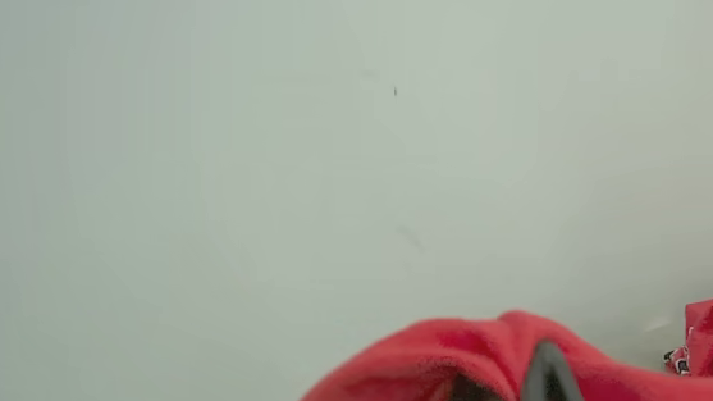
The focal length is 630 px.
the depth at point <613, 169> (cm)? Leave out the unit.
92.3
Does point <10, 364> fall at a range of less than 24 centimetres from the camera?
Nope.
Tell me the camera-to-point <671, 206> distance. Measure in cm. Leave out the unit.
102.0
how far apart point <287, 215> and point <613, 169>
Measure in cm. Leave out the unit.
52.4
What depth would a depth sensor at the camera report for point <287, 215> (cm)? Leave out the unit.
68.1
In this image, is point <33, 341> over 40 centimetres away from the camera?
Yep.
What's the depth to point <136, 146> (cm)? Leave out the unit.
60.2
